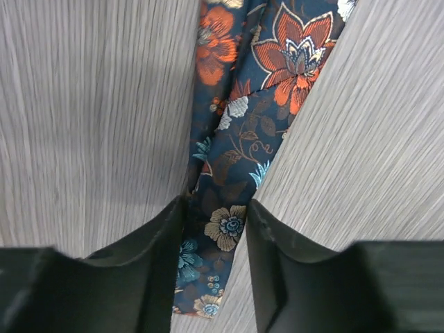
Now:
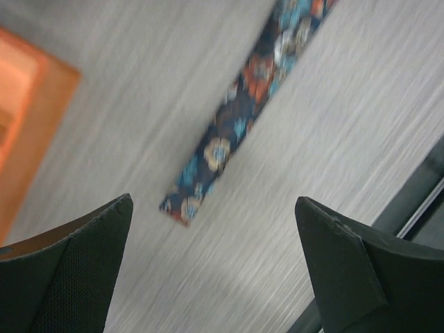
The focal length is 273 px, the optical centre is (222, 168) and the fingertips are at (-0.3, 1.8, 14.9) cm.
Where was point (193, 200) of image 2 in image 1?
[209, 297]
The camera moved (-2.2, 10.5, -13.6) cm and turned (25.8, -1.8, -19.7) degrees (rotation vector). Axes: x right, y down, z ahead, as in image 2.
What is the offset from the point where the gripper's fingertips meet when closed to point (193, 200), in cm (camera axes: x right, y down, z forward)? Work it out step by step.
In image 1: (209, 297)
Lens distortion: small
With the camera's turn undone = (209, 297) rotated by (-25.8, 1.8, 19.7) degrees = (126, 483)
Shift in y = 483 - 200 = 283 px
Pixels from centre = 483 - 168 = 315 px
Depth = (focal length · move down - pixels from centre · move ahead) / shift = (273 · 10.5 - 315 · (-13.6)) / 283 = (2866.5 - (-4284)) / 283 = 7150.5 / 283 = 25.3 cm
Right of the camera = (x - centre x) · depth / focal length = (193 - 222) · 25.3 / 273 = -2.7 cm
Down from the camera = (y - centre y) · depth / focal length = (200 - 168) · 25.3 / 273 = 3.0 cm
Offset = (right, down, depth) - fingertips = (-2.7, 3.0, 25.3) - (-0.3, 1.8, 14.9) = (-2.4, 1.2, 10.4) cm
Between the fingers? no
